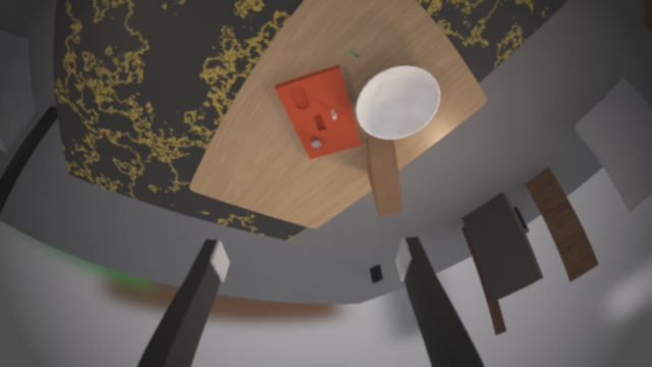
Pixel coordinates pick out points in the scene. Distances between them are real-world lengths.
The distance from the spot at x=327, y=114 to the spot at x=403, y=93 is 5.6 inches.
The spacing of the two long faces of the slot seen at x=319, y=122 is 0.6 inches.
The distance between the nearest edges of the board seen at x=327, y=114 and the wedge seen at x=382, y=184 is 0.6 inches.
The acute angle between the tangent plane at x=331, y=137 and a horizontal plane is 0 deg.
